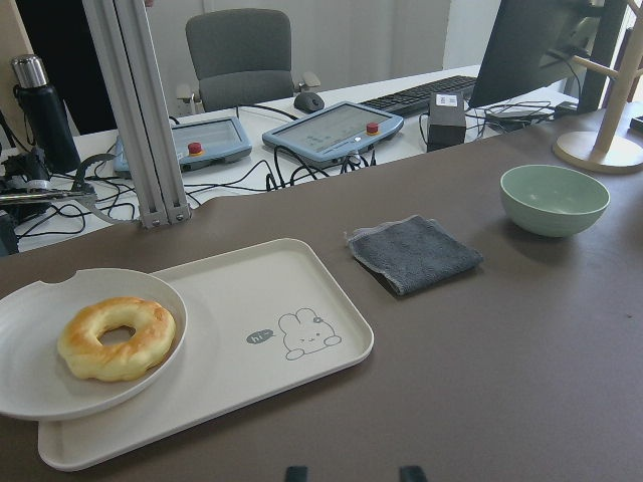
Q1. Compare the depth of the spot at (528, 274) and the spot at (626, 335). Which is farther?
A1. It would be the spot at (528, 274).

Q2. Find the depth of the spot at (388, 268). [cm]
A2. The spot at (388, 268) sits about 55.7 cm away.

Q3. depth of the spot at (91, 345)
[cm]
A3. The spot at (91, 345) sits about 42.7 cm away.

